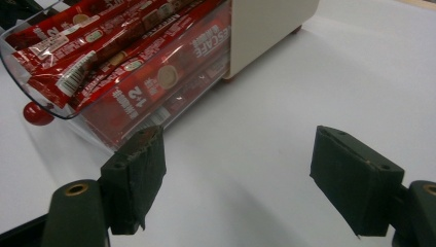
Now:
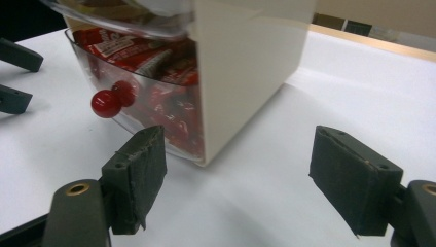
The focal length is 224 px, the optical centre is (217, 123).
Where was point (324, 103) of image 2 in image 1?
[335, 46]
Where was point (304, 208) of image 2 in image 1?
[304, 115]
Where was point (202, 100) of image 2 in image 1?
[231, 12]
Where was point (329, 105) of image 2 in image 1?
[339, 47]
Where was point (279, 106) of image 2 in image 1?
[294, 46]
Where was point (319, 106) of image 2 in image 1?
[330, 48]
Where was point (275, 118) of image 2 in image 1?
[289, 55]
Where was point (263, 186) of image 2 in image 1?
[274, 99]
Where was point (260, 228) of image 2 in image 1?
[268, 124]
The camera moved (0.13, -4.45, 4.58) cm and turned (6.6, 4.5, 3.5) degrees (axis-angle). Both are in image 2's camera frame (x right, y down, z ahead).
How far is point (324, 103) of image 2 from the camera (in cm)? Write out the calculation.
In image 1: (335, 46)
Lens distortion: small
Without the rotation = (335, 46) rotated by (-6.6, -4.5, -3.5) degrees = (306, 70)
Shift in y = 70 - 103 = -33 px
Pixels from centre = 70 - 123 = -53 px
Depth = (focal length × move down - pixels from centre × move ahead) / shift = (224 × (-4.45) - (-53) × 4.58) / (-33) = (-996.8 - (-242.74)) / (-33) = -754.06 / (-33) = 22.9 cm
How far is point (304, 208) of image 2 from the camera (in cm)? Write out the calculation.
In image 1: (304, 115)
Lens distortion: small
Without the rotation = (304, 115) rotated by (-6.6, -4.5, -3.5) degrees = (285, 136)
Shift in y = 136 - 208 = -72 px
Pixels from centre = 136 - 123 = 13 px
Depth = (focal length × move down - pixels from centre × move ahead) / shift = (224 × (-4.45) - 13 × 4.58) / (-72) = (-996.8 - 59.54) / (-72) = -1056.34 / (-72) = 14.7 cm
